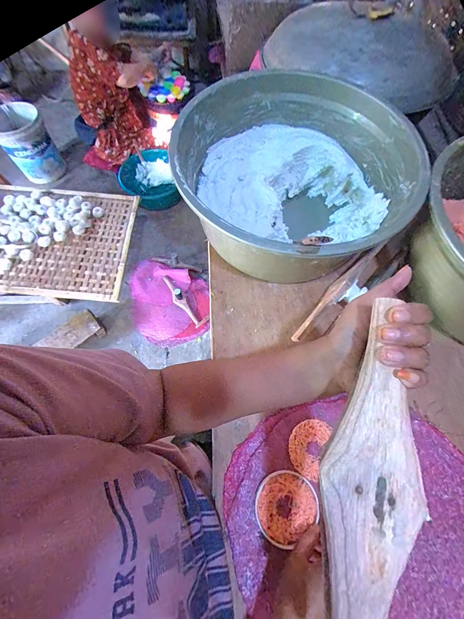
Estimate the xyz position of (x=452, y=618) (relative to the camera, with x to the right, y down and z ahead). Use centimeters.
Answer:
(27.3, 38.2, 34.2)

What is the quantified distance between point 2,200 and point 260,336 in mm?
1544

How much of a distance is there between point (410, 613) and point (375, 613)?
0.286m

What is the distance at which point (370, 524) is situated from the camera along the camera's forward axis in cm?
18.6

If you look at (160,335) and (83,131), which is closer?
(160,335)

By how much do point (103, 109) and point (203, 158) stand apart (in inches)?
65.61

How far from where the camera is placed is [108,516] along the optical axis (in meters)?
0.200

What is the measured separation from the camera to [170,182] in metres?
2.022

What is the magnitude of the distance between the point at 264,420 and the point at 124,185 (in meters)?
2.195

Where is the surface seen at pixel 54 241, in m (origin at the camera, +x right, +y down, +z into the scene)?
(-0.823, -0.313, 1.275)

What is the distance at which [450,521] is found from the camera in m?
0.384

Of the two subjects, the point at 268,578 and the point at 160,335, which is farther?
the point at 160,335

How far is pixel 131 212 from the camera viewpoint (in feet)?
4.776

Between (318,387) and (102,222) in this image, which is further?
(102,222)

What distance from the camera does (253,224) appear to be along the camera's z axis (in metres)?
0.491

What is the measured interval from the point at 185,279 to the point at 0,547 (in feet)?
4.954

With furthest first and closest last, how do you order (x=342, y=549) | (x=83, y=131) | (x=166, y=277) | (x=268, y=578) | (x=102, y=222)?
(x=83, y=131) → (x=166, y=277) → (x=102, y=222) → (x=268, y=578) → (x=342, y=549)

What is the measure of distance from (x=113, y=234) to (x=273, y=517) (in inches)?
53.35

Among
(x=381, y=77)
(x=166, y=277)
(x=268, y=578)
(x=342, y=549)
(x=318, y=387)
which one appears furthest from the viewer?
(x=166, y=277)

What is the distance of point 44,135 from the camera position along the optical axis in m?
1.528

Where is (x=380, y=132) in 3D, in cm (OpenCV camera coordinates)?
(28.6, -34.1, 53.1)

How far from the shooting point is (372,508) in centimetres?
18.8

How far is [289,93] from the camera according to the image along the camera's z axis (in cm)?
58.5
